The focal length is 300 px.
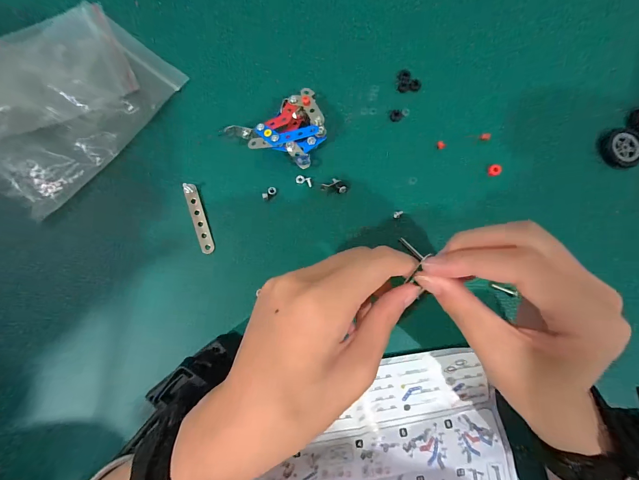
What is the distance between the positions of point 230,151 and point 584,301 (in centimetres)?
24.6

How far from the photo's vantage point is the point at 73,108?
0.243m

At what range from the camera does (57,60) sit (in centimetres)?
24.4

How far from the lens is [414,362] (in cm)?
24.3

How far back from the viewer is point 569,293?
0.130 metres

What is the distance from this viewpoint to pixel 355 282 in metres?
0.138

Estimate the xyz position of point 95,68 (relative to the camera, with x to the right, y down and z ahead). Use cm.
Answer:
(-18.4, -14.0, 24.7)

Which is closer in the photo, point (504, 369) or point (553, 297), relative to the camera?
point (553, 297)

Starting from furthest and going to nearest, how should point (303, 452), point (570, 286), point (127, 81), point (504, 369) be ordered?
1. point (127, 81)
2. point (303, 452)
3. point (504, 369)
4. point (570, 286)

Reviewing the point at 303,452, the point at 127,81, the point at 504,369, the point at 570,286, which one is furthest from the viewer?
the point at 127,81

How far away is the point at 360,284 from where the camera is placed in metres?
0.139

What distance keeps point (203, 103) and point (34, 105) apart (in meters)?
0.127

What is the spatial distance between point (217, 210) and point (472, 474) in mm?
288

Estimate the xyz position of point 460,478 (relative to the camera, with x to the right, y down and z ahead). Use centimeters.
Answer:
(10.9, 18.4, 23.2)

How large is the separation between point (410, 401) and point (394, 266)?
149 millimetres

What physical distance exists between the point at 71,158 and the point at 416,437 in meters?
0.355

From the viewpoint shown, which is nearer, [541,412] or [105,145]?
[541,412]

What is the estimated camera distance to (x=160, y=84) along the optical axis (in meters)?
0.254

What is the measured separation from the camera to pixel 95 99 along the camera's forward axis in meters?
0.246

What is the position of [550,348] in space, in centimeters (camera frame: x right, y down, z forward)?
(10.8, 5.1, 14.1)

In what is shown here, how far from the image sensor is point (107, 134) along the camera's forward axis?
0.824 ft

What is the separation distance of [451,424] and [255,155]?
26.9 centimetres

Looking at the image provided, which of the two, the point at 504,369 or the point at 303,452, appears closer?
the point at 504,369
